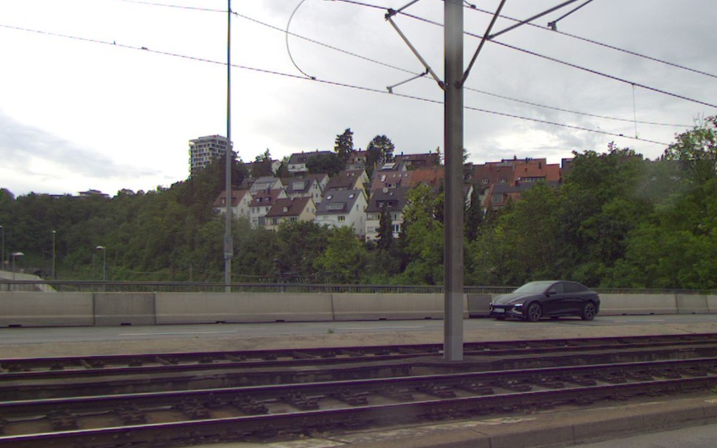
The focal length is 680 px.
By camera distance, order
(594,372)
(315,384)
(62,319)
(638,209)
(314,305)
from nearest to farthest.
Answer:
(315,384), (594,372), (62,319), (314,305), (638,209)

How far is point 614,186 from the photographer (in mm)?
62192

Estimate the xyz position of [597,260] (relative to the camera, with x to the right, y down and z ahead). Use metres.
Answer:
(18.55, 2.78, 53.46)

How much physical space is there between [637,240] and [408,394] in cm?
4561

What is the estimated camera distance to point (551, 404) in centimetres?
777

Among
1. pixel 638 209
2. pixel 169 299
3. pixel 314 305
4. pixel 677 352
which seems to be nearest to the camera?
pixel 677 352

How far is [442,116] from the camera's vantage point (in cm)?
1136

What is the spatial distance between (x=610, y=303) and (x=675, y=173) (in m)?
38.1

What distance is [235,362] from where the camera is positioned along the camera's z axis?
10.2 metres

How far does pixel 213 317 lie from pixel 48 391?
12.3m

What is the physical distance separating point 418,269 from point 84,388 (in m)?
69.9

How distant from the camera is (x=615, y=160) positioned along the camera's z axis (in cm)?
6392

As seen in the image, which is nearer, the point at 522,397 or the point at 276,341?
the point at 522,397

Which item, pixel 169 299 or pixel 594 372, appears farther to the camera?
pixel 169 299

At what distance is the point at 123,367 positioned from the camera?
9.43 metres

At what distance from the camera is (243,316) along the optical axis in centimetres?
2085

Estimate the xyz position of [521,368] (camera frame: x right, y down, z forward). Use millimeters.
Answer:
(2446, 2094, 10178)

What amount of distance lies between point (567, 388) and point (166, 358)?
18.3 feet

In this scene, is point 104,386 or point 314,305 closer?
point 104,386

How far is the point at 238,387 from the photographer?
792 centimetres

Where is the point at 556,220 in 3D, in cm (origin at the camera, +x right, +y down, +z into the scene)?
(1636, -18, 5693)

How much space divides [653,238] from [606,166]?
14.3m

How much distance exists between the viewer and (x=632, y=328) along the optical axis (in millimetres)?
17157
